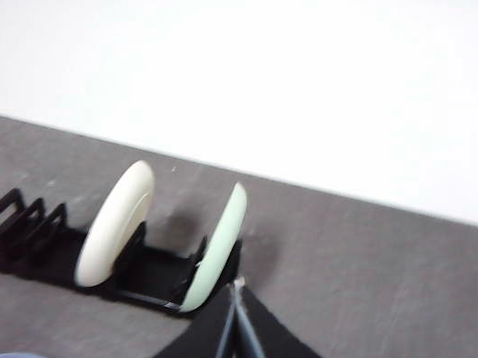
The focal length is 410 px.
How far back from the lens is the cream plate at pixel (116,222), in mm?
It's about 518mm away.
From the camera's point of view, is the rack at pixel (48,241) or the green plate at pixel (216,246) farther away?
The rack is farther.
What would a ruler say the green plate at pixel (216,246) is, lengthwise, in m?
0.173m, roughly.
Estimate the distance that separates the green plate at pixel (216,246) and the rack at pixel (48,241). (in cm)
They're about 33.1cm apart.
